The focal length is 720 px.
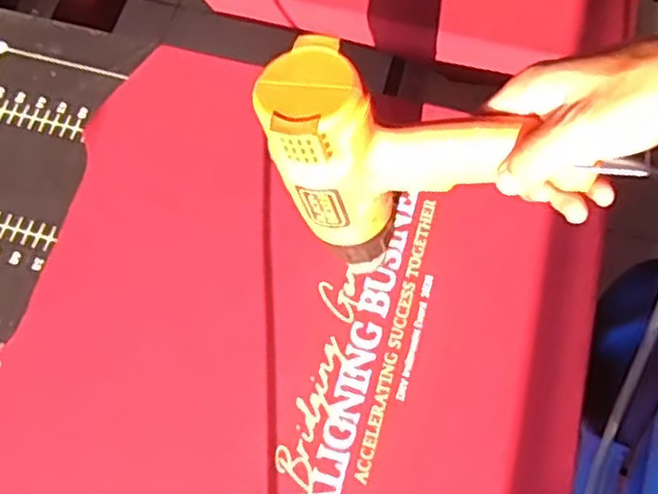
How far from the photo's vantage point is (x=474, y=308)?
57.1cm

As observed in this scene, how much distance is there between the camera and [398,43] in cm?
68.9

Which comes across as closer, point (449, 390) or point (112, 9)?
point (449, 390)

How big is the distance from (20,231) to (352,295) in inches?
11.07

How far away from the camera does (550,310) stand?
1.838ft

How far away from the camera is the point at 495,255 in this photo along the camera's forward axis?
0.576 metres

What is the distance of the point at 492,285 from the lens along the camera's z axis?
573mm

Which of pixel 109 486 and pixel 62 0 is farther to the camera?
pixel 62 0

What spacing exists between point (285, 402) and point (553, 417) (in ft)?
0.660

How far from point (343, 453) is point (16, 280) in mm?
295

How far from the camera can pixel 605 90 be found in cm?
34.0

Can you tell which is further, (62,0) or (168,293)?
(62,0)

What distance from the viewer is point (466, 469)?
54.5 cm

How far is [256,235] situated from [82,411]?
18.8cm

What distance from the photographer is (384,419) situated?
1.807 ft

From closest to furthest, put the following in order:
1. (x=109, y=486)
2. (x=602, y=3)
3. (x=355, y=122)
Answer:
(x=355, y=122), (x=109, y=486), (x=602, y=3)

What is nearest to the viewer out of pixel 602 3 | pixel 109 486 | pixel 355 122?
pixel 355 122

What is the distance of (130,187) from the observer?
23.93 inches

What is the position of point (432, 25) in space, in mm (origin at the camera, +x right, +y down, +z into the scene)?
(99, -211, 667)

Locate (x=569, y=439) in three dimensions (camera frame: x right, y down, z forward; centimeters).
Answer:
(17.8, 14.0, 54.5)

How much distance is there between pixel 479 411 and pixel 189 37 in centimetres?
67.2

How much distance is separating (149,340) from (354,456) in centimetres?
18.4

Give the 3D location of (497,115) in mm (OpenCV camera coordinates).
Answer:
(93, -73, 391)
